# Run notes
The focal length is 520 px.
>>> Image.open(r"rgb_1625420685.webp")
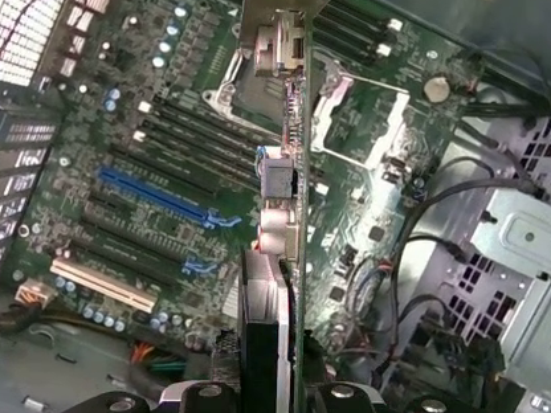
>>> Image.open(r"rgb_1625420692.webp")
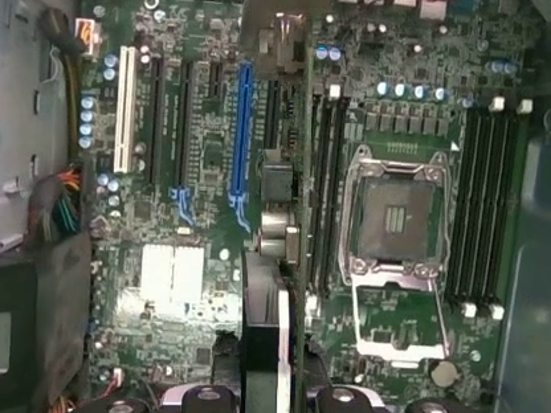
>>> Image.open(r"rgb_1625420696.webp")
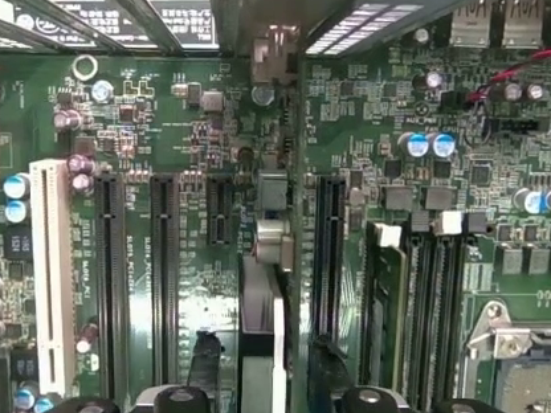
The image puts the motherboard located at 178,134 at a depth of 0.190 meters.
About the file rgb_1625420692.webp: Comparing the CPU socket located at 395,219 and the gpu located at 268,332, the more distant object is the CPU socket.
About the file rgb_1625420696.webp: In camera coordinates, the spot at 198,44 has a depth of 0.171 meters.
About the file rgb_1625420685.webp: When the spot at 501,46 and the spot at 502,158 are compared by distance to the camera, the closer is the spot at 501,46.
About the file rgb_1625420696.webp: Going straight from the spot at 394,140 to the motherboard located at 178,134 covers 0.080 meters.
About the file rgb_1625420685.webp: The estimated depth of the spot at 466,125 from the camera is 0.435 meters.
